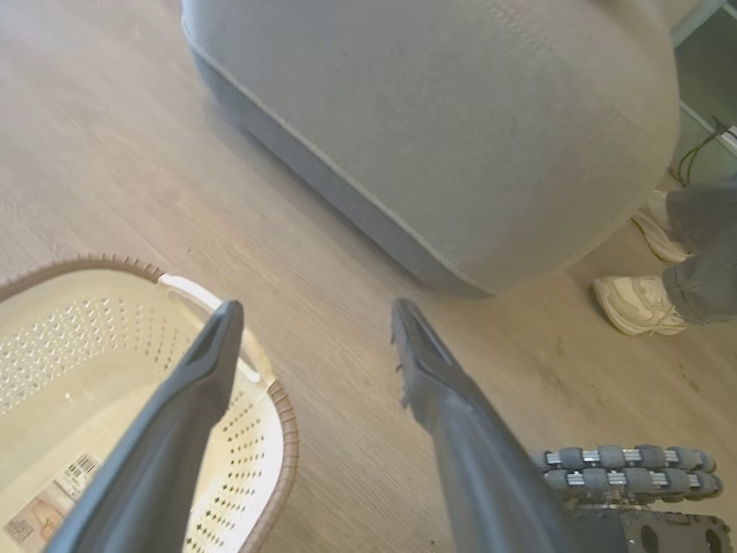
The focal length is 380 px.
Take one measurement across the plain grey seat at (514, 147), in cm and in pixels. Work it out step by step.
Actual span: about 45.3 cm
Edge pixels: (269, 147), (672, 147)
Apparent span = 672 - 269 = 403 px
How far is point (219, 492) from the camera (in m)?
0.323
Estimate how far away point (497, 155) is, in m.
0.356
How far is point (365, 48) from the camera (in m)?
0.367
